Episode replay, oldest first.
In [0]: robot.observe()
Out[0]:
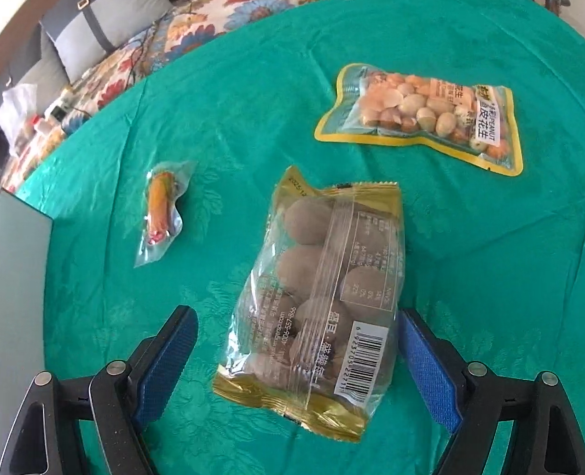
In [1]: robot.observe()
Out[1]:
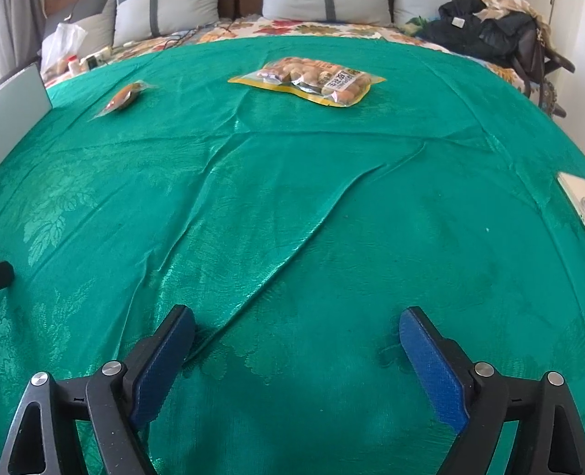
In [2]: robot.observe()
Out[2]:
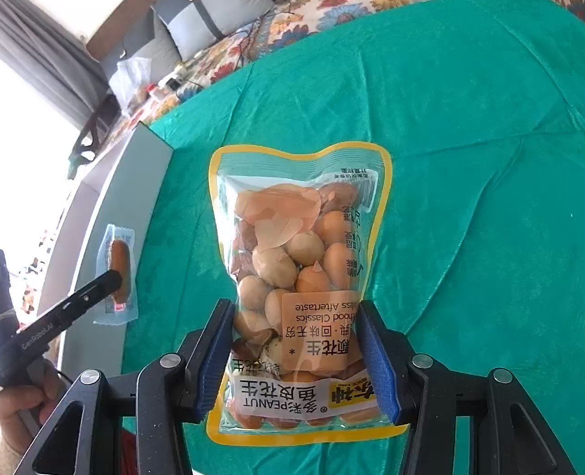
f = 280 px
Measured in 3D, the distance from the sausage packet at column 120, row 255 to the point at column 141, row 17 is 159.4 cm.
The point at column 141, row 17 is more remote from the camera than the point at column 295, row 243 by 91.7 cm.
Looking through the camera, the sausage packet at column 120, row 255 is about 22.2 cm away.
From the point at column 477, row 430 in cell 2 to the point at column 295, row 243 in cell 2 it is 9.2 cm.
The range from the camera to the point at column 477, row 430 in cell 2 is 5.5 cm.
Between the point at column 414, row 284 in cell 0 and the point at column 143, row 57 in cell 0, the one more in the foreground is the point at column 414, row 284 in cell 0.
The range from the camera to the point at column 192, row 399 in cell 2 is 6.4 cm.
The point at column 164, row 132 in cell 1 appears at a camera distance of 21.9 cm.
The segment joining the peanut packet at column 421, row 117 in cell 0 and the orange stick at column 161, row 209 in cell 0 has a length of 19.8 cm.
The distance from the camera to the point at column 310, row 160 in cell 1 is 18.4 cm.
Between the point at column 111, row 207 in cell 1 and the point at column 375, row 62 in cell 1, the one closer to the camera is the point at column 111, row 207 in cell 1.
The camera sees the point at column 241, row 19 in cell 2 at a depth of 96.2 cm.
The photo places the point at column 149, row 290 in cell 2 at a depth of 36.6 cm.
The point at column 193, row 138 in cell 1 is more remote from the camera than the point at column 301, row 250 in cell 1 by 6.9 cm.
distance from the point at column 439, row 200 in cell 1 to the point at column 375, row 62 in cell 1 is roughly 28.4 cm
